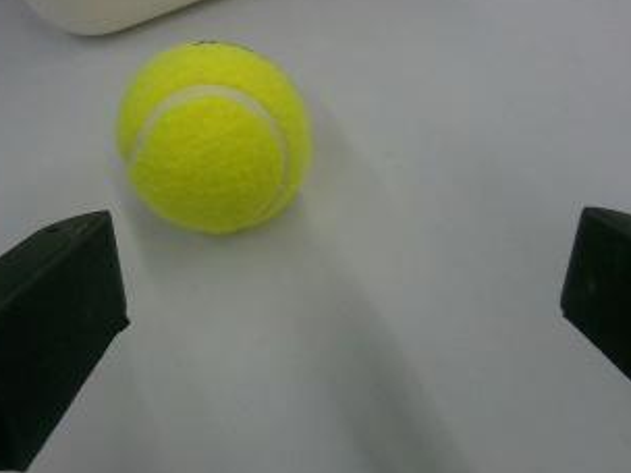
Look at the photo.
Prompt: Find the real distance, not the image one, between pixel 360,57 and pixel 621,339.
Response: 7.3 in

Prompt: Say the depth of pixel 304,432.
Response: 5.8 in

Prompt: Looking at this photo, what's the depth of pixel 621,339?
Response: 3.1 in

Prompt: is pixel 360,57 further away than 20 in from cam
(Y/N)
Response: N

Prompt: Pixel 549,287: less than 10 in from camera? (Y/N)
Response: Y

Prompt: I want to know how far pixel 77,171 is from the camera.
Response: 7.6 in

